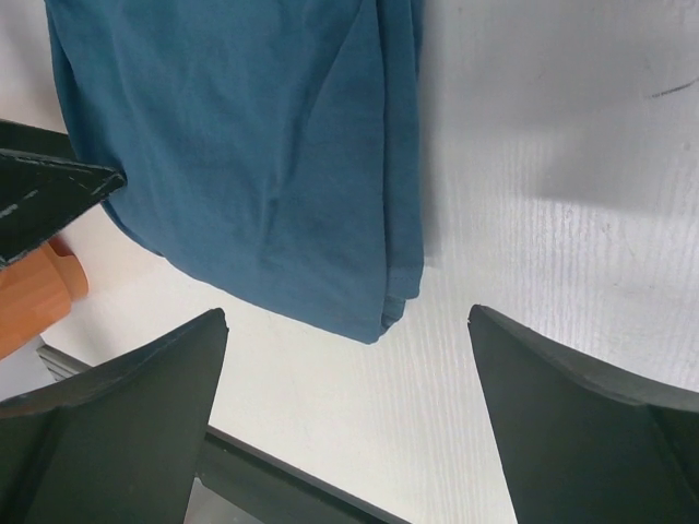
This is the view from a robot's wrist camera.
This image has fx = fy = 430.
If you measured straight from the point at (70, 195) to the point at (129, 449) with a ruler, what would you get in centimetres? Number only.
21.1
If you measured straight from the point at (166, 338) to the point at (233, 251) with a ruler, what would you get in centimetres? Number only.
12.0
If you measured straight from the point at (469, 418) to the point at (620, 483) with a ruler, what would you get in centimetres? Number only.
20.2
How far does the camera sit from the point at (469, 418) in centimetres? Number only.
26.0
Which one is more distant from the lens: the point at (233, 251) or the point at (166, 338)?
point at (233, 251)
